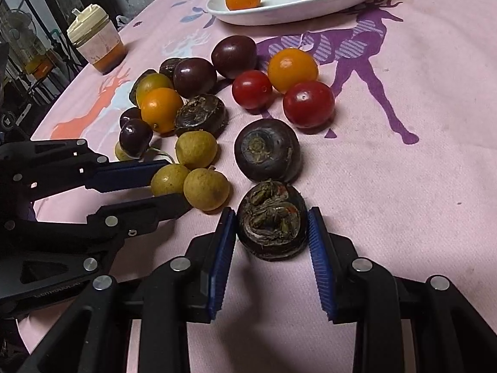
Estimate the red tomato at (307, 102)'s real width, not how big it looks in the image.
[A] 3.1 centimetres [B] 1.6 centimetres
[A]
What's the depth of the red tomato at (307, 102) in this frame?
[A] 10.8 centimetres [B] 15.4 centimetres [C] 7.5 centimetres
[B]
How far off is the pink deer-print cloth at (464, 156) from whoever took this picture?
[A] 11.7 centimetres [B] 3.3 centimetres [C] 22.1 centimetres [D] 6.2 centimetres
[A]
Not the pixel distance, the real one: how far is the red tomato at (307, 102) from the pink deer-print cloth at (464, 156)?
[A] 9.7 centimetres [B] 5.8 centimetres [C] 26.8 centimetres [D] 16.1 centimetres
[A]
